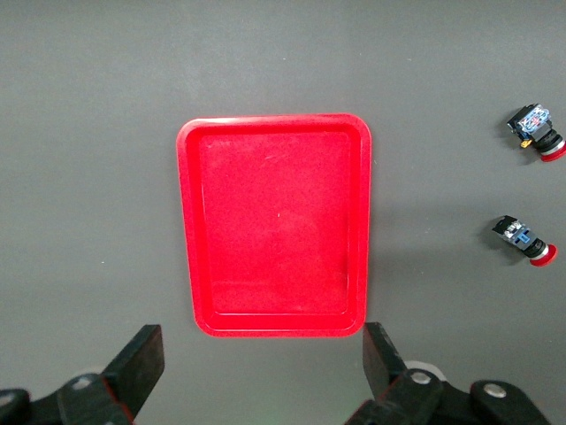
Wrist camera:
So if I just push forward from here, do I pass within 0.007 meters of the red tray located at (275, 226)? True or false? False
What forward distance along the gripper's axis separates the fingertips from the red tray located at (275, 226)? I'd say 354 millimeters.
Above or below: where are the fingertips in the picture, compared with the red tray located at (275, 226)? The fingertips appear below the red tray located at (275, 226) in the picture.
